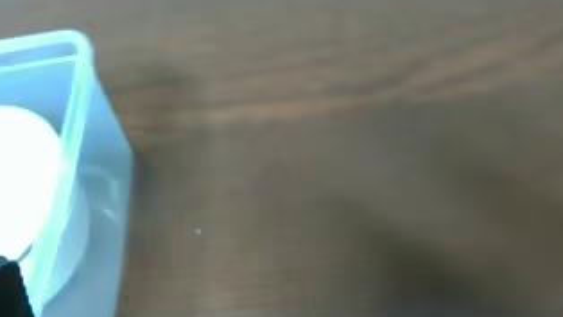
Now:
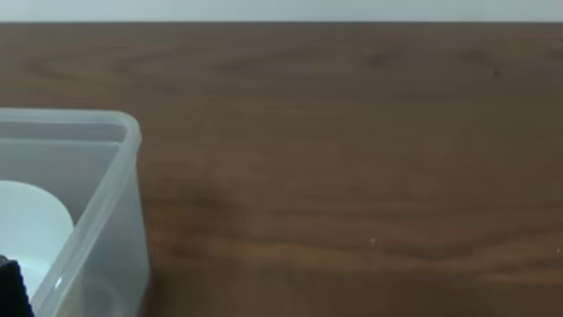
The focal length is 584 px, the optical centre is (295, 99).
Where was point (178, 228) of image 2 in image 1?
[147, 108]
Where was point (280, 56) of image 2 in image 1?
out of view
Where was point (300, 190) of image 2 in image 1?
[247, 52]
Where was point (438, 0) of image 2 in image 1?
out of view
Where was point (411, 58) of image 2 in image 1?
out of view
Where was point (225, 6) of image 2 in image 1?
out of view
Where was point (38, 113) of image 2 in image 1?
out of view
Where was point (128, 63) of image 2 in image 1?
out of view
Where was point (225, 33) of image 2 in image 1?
out of view
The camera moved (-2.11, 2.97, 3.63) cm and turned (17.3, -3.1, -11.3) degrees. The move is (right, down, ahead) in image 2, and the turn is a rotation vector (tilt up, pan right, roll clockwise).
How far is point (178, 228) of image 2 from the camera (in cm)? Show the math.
In image 1: (147, 108)
Lens distortion: small
With the camera's turn undone = (147, 108) rotated by (-17.3, 3.1, 11.3) degrees = (158, 260)
Shift in y = 260 - 228 = 32 px
Pixels from centre = 260 - 99 = 161 px
Depth = (focal length * move down - pixels from centre * move ahead) / shift = (584 * 2.97 - 161 * 3.63) / 32 = (1734.48 - 584.43) / 32 = 1150.05 / 32 = 35.9 cm
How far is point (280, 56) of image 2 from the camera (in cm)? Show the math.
In image 1: out of view, so can't triangulate
Estimated depth ~ 55.2 cm
